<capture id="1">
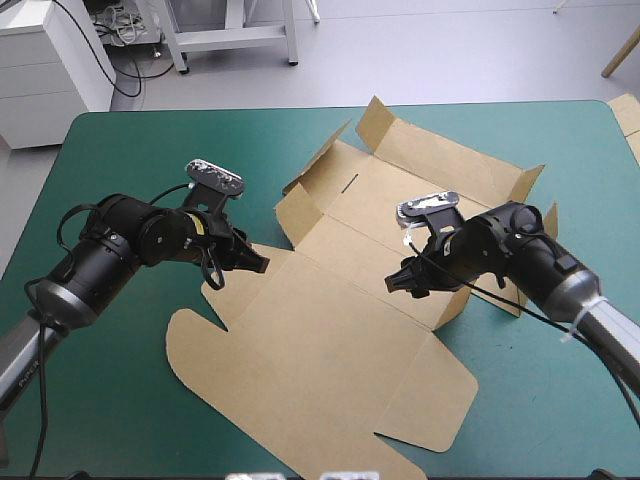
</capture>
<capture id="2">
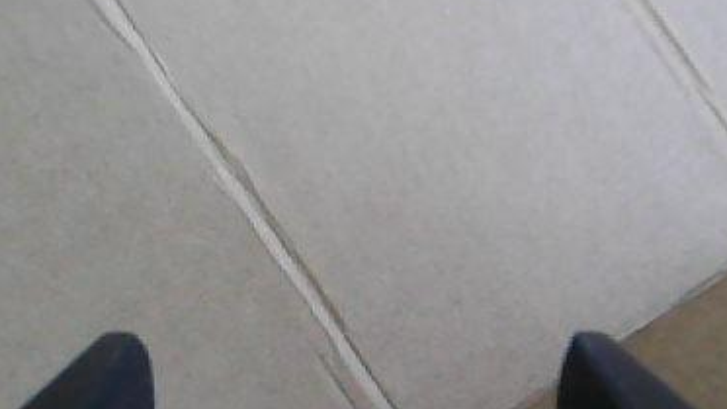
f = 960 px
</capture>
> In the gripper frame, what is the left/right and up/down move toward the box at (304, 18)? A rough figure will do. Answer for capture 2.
left: 10 millimetres, then up: 22 millimetres
